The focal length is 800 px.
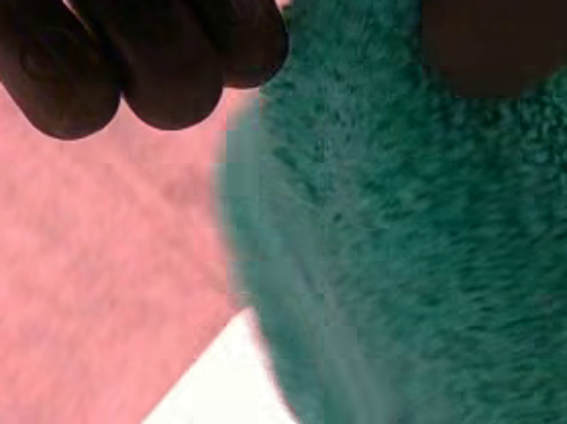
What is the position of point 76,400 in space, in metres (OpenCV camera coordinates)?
(-0.162, 0.147, 0.637)

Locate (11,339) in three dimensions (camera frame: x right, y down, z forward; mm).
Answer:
(-205, 95, 608)

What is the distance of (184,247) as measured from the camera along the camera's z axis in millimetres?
664

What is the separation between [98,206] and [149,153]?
0.192 ft

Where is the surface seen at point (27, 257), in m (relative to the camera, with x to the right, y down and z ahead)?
(-0.194, 0.034, 0.607)

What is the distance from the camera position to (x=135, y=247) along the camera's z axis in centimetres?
64.5

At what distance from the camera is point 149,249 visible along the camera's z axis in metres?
0.650

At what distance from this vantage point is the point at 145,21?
0.124m

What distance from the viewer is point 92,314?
0.635 meters

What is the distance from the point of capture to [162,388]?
0.668m

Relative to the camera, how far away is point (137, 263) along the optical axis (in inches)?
25.47

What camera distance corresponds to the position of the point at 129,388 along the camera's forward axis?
656 mm

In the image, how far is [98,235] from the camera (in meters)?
0.630
